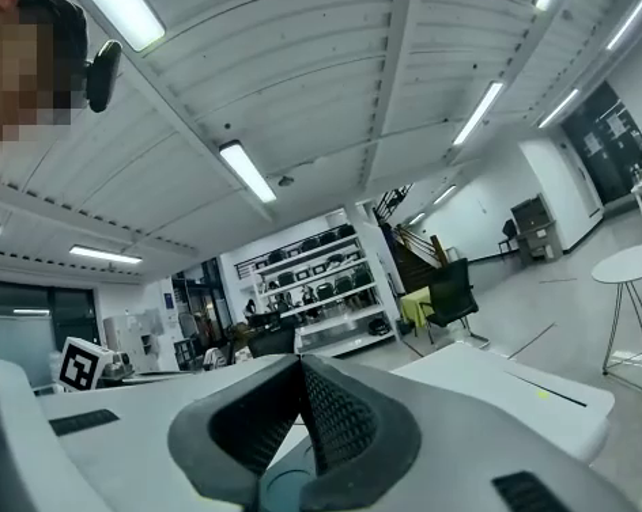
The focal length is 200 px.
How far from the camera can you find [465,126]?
233.3 centimetres

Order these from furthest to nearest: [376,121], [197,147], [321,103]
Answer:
[376,121] > [321,103] > [197,147]

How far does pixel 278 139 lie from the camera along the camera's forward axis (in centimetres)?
218.0

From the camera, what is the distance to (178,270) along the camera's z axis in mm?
4006

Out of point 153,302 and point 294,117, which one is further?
point 153,302

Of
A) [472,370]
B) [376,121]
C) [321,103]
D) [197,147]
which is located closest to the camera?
[472,370]

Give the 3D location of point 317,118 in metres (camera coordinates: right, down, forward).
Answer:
(-0.015, -1.564, 2.090)

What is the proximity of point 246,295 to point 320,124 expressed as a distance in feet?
11.816

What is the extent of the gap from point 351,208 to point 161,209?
333.5 cm

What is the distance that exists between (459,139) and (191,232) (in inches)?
188.84

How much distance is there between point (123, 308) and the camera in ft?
10.095

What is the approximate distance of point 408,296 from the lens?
9.855 feet

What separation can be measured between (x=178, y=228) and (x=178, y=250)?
0.741 m

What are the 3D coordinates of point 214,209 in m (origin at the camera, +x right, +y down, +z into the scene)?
(-1.718, -0.755, 3.020)

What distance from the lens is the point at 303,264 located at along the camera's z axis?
373.4 cm

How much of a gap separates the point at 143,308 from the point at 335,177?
16.021 ft

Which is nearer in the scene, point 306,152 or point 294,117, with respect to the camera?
point 294,117

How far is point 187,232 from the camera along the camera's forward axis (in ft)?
10.954

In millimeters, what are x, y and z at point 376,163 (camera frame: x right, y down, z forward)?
(908, -1492, 3147)

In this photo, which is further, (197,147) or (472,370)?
(197,147)

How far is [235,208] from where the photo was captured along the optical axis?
3.269 m

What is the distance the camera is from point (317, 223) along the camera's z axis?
15.552 feet

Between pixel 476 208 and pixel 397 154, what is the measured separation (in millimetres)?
2719
